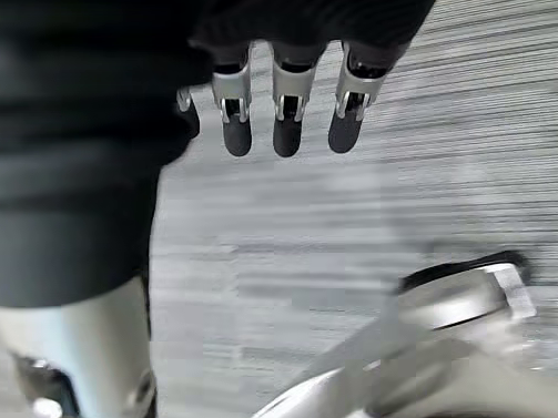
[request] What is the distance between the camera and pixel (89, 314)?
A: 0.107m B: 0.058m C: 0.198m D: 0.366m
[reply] B
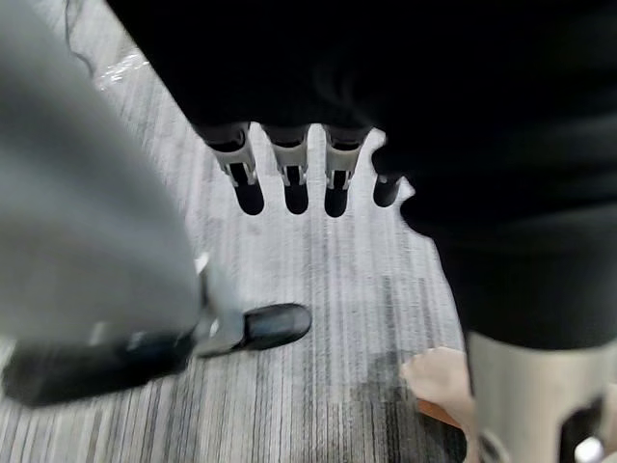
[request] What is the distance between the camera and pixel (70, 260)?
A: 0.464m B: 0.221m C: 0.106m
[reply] C
